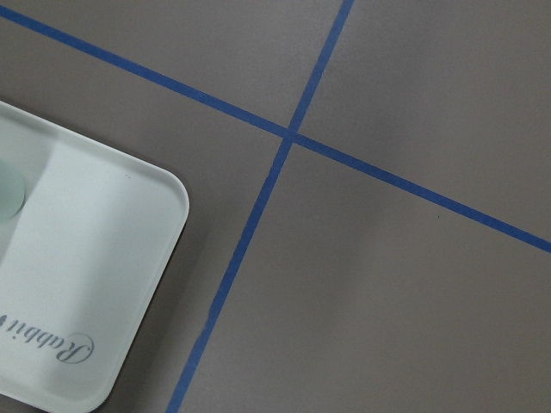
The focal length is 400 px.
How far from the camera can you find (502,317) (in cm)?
38.3

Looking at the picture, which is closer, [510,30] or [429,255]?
[429,255]

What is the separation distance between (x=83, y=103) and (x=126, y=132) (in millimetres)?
48

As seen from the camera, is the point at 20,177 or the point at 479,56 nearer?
the point at 20,177

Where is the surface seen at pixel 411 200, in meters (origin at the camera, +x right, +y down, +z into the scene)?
(0.132, -0.004, 0.387)

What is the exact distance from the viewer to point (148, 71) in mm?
378

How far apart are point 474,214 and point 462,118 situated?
98 mm

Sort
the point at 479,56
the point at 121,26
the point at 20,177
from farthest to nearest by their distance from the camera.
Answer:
the point at 479,56, the point at 121,26, the point at 20,177

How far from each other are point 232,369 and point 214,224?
13.2cm

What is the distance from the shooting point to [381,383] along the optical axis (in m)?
0.368

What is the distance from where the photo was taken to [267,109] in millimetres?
384

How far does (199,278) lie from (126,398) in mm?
120

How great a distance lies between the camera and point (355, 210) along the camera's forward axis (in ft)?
1.251

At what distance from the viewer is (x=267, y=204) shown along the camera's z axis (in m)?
0.375

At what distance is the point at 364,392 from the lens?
366mm

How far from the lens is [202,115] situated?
1.239ft

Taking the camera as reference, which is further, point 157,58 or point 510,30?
point 510,30

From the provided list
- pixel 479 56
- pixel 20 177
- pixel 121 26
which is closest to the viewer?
pixel 20 177

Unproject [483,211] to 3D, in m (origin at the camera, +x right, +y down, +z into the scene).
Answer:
(0.205, 0.006, 0.392)

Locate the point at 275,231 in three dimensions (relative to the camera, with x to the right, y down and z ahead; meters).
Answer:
(0.000, 0.024, 0.373)

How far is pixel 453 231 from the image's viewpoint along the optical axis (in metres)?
0.387

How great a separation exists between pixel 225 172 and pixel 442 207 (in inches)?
8.41

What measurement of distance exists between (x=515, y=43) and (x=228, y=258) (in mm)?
368
